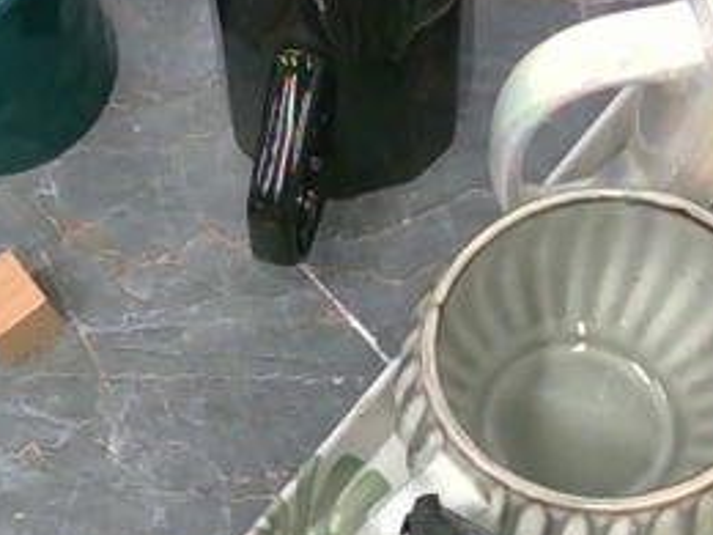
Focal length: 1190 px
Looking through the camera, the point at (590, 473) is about 37.5 cm away.
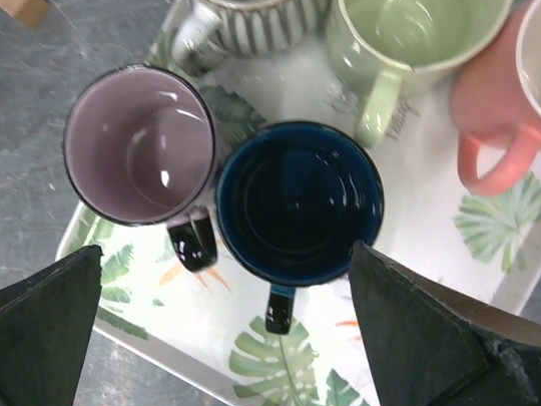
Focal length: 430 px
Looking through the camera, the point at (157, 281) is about 32.0 cm away.
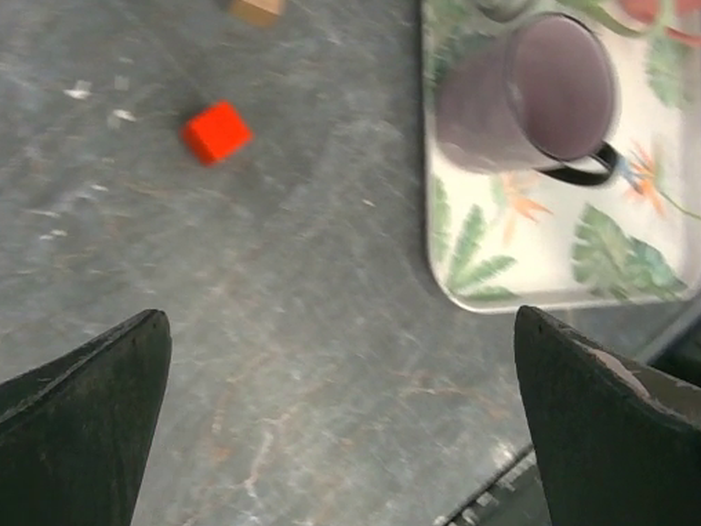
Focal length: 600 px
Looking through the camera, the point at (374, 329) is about 39.6 cm away.
